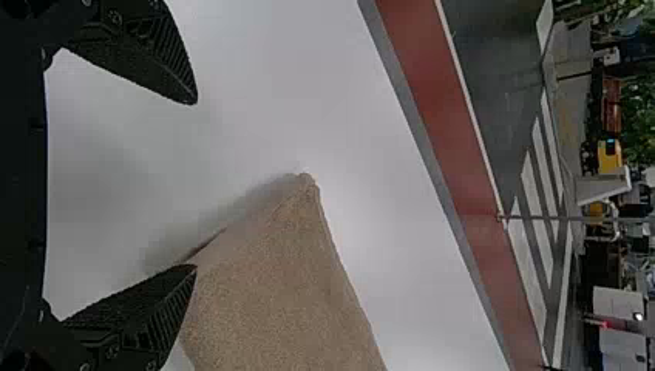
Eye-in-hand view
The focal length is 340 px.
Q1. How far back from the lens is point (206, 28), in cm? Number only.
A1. 25.7

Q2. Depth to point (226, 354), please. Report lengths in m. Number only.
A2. 0.255

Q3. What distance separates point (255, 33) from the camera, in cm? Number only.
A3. 29.0

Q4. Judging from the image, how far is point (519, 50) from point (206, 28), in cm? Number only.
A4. 529.8

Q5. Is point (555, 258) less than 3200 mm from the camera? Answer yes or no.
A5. No

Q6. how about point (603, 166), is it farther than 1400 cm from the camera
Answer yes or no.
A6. No

